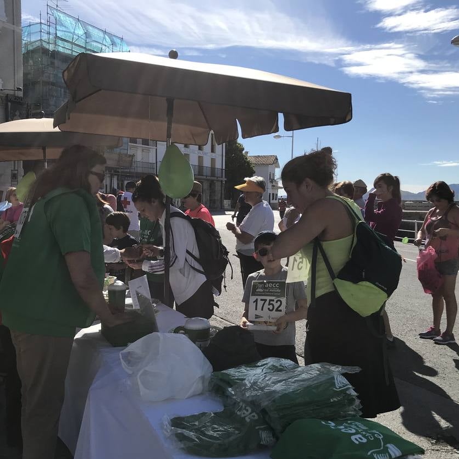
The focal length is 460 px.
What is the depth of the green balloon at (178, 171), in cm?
340.0
